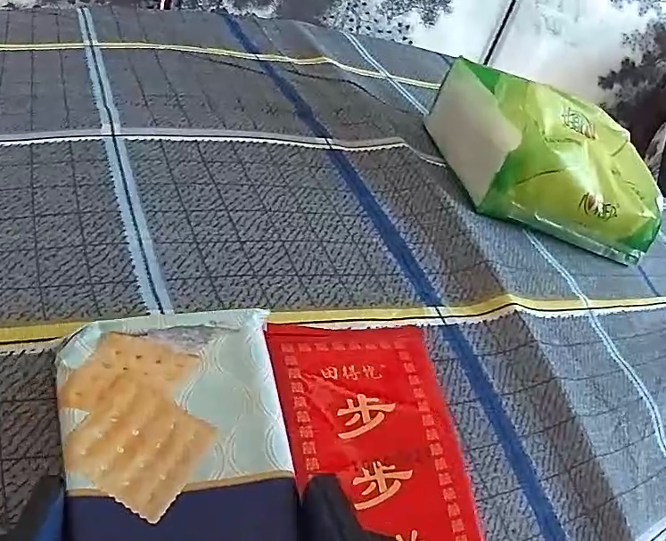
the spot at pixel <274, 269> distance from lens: 192 millimetres
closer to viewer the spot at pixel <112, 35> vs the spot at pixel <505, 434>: The spot at pixel <505, 434>
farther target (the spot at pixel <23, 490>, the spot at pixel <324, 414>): The spot at pixel <324, 414>
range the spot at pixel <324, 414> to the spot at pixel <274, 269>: 66 millimetres
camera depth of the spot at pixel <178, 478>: 104 millimetres
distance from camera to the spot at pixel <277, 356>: 150 millimetres
